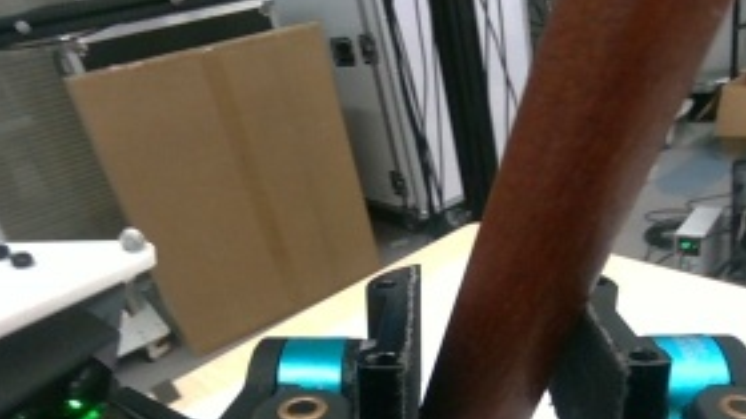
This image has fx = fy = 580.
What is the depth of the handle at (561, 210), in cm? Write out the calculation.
Physical size ≈ 1.8 cm
Edge pixels: (496, 178), (613, 235)
Size in the image = √((613 − 496)² + (235 − 178)²) = 130 px
Depth = focal length × physical size ÷ size in the image = 580 × 1.8 ÷ 130 = 8.0 cm
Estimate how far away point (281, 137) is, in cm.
189.8
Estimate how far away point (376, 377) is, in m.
0.077
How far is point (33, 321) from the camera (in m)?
0.129
